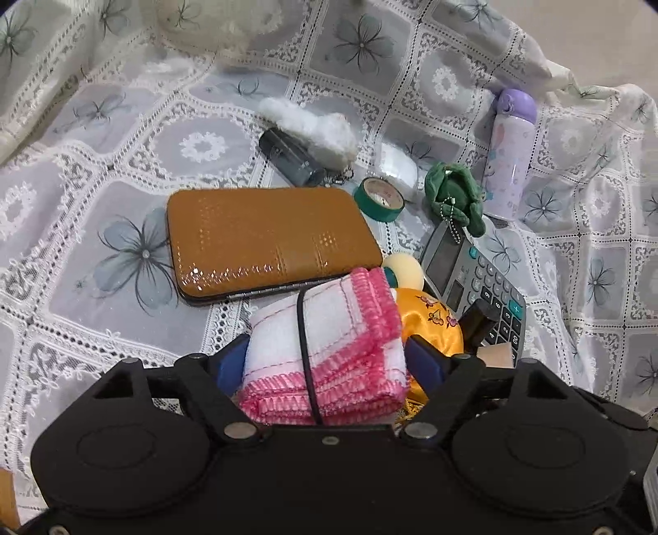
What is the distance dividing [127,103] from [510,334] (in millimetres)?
429

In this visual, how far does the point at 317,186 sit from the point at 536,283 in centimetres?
30.7

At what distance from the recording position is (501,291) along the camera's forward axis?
0.912 feet

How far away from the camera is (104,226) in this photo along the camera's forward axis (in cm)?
15.6

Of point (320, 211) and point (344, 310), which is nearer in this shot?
point (344, 310)

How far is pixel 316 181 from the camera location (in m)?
0.253

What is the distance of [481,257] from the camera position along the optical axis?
0.290 metres

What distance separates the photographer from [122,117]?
207mm

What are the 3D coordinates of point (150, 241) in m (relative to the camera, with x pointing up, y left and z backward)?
(0.016, 0.112, -0.166)

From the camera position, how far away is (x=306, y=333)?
11.2cm

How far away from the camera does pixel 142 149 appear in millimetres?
203

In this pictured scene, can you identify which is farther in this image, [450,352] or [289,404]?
[450,352]

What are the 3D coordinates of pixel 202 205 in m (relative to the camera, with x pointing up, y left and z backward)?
(0.039, 0.080, -0.178)

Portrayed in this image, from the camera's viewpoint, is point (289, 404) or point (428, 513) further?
point (289, 404)

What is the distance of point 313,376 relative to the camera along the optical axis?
103 millimetres

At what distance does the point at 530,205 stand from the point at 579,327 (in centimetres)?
20.8

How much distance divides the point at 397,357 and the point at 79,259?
0.593ft

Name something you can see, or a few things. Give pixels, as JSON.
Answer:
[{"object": "black band", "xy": [304, 350]}]
